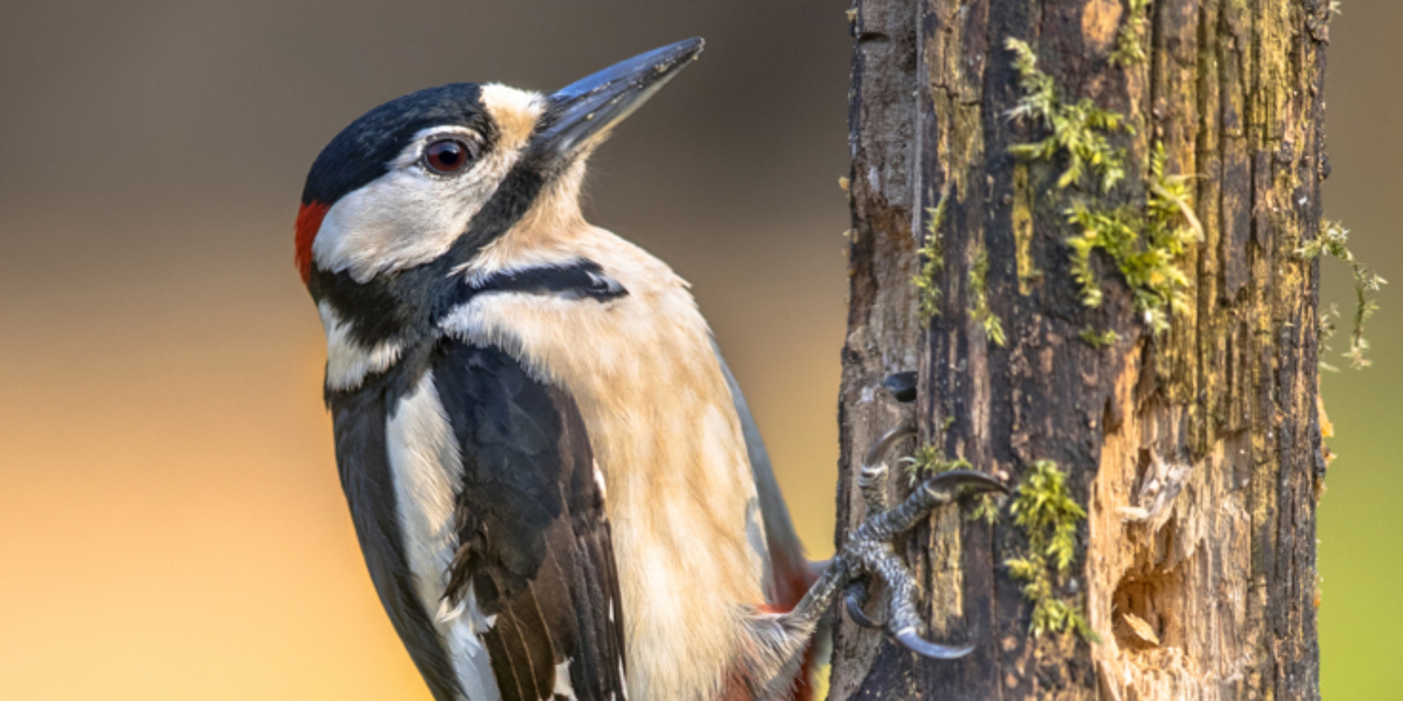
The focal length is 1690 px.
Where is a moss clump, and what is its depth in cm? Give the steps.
Pixel: (1112, 227)
Edge pixels: (1013, 40), (1177, 311)
Apparent size = √((1177 − 1013)² + (311 − 40)²) = 317 px
True size ≈ 4.0 cm
Distance from the camera = focal length × true size ÷ apparent size = 1690 × 4.0 ÷ 317 = 21.3 cm
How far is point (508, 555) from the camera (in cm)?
26.7
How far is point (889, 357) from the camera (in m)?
0.25
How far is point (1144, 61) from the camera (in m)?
0.21
